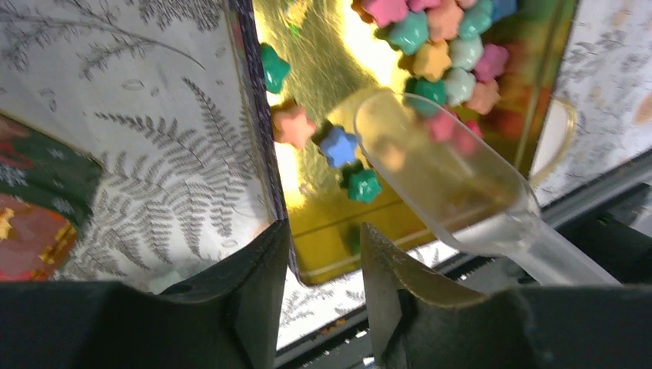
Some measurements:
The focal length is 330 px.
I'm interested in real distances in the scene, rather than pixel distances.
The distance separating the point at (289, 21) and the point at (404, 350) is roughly 16cm.
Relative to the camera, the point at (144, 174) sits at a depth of 18cm.
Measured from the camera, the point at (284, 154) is 20cm away.
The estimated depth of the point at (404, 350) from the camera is 6cm.
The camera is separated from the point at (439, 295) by 7cm.
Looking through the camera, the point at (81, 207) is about 13cm away.
